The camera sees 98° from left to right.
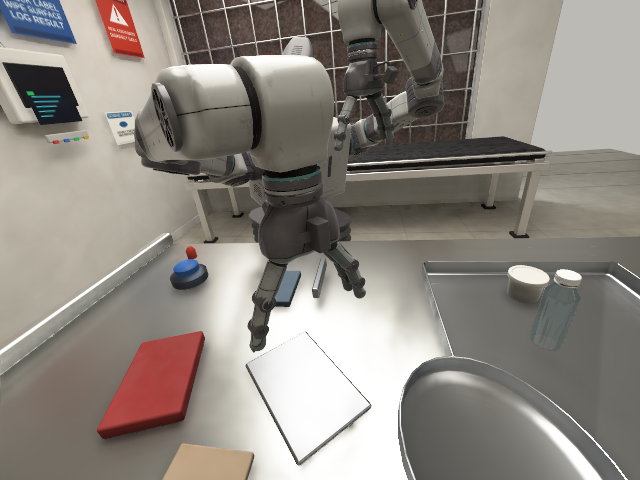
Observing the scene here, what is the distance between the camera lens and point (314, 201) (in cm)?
27.5

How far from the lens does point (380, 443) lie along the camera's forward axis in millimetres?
348

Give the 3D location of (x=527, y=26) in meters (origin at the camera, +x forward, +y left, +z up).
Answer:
(2.566, -1.901, 1.956)

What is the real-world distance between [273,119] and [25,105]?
2.41 m

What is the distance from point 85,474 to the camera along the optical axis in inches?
13.71

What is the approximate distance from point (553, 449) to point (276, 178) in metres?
0.42

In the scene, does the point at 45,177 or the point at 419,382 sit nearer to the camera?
the point at 419,382

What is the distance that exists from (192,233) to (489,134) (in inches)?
138.52

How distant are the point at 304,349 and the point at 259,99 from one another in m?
0.40

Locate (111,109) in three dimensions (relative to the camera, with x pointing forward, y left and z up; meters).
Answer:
(2.424, 1.805, 1.130)

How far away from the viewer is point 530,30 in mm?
2575

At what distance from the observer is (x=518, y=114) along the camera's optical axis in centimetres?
288.5

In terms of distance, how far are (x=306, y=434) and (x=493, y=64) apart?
351.8 cm

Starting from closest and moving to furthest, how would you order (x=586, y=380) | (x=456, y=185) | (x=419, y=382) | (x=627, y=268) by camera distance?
(x=419, y=382) < (x=586, y=380) < (x=627, y=268) < (x=456, y=185)

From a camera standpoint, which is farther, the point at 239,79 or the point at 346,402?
the point at 346,402

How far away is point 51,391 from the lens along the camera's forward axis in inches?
18.22

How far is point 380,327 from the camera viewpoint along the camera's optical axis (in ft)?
1.71

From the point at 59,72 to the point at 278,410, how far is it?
2654 mm

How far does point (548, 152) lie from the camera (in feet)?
7.03

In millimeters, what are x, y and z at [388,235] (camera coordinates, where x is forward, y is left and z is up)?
(2802, -685, 45)

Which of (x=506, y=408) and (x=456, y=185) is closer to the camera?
(x=506, y=408)

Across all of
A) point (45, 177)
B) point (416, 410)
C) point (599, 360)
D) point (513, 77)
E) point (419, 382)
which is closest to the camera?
point (416, 410)

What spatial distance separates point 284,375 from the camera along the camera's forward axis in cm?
43.8
